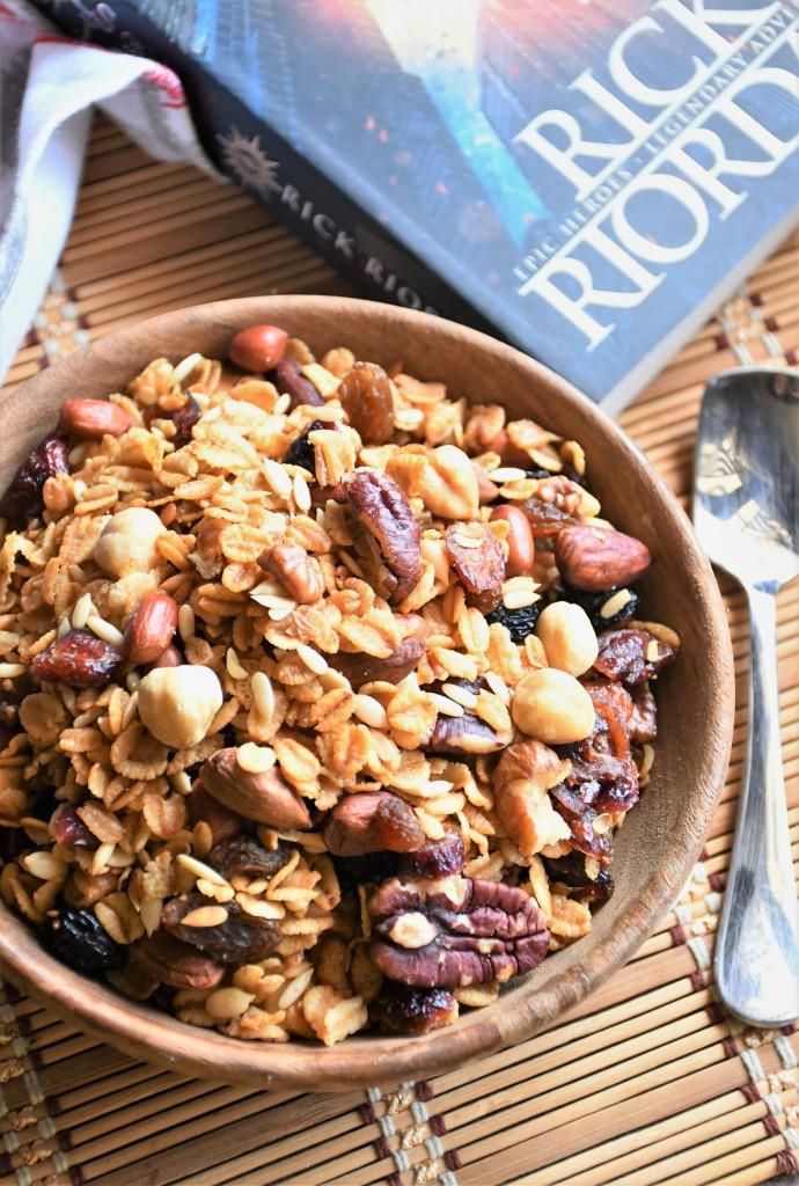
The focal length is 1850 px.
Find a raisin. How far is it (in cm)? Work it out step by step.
Pixel: (226, 935)
Edges: (162, 913), (277, 945)
Span in the image = √((277 - 162)² + (945 - 913)²) = 119 px
Real span ≈ 2.0 cm
Distance = focal length · real span / span in the image = 1850 · 2.0 / 119 = 31.1 cm
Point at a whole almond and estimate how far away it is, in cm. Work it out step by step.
Pixel: (254, 792)
Edges: (204, 764), (309, 824)
Span in the image = √((309 - 204)² + (824 - 764)²) = 121 px
Real span ≈ 2.0 cm
Distance = focal length · real span / span in the image = 1850 · 2.0 / 121 = 30.6 cm
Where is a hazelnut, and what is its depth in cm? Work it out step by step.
Pixel: (180, 703)
Edges: (153, 736), (209, 668)
Span in the image = √((209 - 153)² + (736 - 668)²) = 88 px
Real span ≈ 1.5 cm
Distance = focal length · real span / span in the image = 1850 · 1.5 / 88 = 31.5 cm
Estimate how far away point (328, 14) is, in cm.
39.8
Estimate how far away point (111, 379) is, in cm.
37.0
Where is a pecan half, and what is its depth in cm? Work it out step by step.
Pixel: (456, 932)
Edges: (373, 932), (547, 932)
Span in the image = 547 - 373 = 174 px
Real span ≈ 3.0 cm
Distance = focal length · real span / span in the image = 1850 · 3.0 / 174 = 31.9 cm
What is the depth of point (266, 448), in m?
0.35
